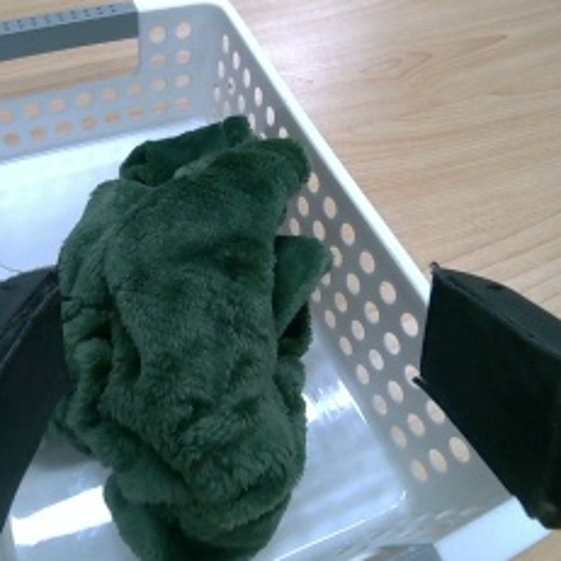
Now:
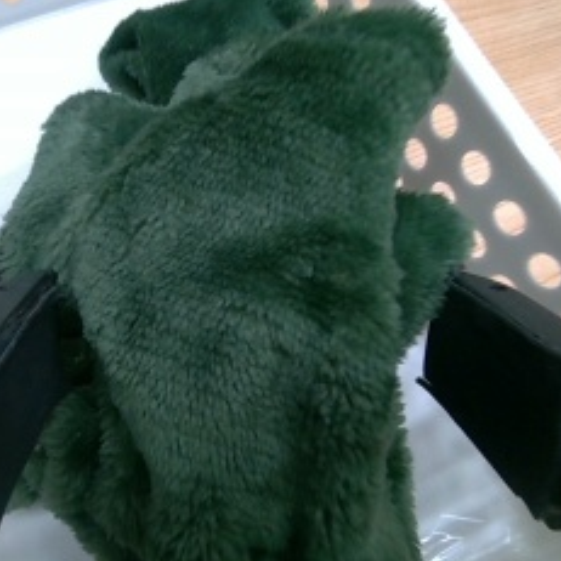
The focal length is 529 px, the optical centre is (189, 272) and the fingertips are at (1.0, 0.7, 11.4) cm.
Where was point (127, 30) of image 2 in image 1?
[140, 151]
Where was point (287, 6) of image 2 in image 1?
[238, 140]
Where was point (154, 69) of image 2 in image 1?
[155, 173]
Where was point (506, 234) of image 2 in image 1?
[366, 271]
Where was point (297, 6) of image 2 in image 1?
[245, 141]
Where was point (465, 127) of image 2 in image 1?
[340, 210]
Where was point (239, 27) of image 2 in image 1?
[209, 150]
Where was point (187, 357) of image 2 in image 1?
[164, 294]
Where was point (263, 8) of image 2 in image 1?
[224, 141]
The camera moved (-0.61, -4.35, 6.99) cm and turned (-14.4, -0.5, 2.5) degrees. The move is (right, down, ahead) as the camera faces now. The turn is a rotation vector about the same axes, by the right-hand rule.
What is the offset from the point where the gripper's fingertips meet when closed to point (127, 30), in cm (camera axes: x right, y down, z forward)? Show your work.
Same point in image 1: (140, 151)
Lens distortion: small
Without the rotation = (140, 151) rotated by (14.4, 0.5, -2.5) degrees = (131, 2)
Parallax in y = 2 − 30 = -28 px
Pixels from centre = 2 − 272 = -270 px
Depth = (focal length × move down − pixels from centre × move ahead) / parallax = (529 × (-4.35) − (-270) × 6.99) / (-28) = (-2301.15 − (-1887.3)) / (-28) = -413.85 / (-28) = 14.8 cm
Right of the camera = (x − centre x) × depth / focal length = (127 − 189) × 14.8 / 529 = -1.7 cm
Down from the camera = (y − centre y) × depth / focal length = (30 − 272) × 14.8 / 529 = -6.8 cm
Offset = (right, down, depth) − fingertips = (-1.7, -6.8, 14.8) − (1.0, 0.7, 11.4) = (-2.7, -7.5, 3.4) cm
Between the fingers? no
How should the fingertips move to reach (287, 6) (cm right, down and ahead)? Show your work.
Same point in image 1: (238, 140)
Lens distortion: small
Without the rotation = (238, 140) rotated by (14.4, 0.5, -2.5) degrees = (238, -17)
Parallax in x = 238 − 287 = -49 px
Pixels from centre = 238 − 189 = 49 px
Depth = (focal length × move right − pixels from centre × move ahead) / parallax = (529 × (-0.61) − 49 × 6.99) / (-49) = (-322.69 − 342.51) / (-49) = -665.2 / (-49) = 13.6 cm
Right of the camera = (x − centre x) × depth / focal length = (287 − 189) × 13.6 / 529 = 2.5 cm
Down from the camera = (y − centre y) × depth / focal length = (6 − 272) × 13.6 / 529 = -6.8 cm
Offset = (right, down, depth) − fingertips = (2.5, -6.8, 13.6) − (1.0, 0.7, 11.4) = (1.5, -7.5, 2.2) cm
Between the fingers? no
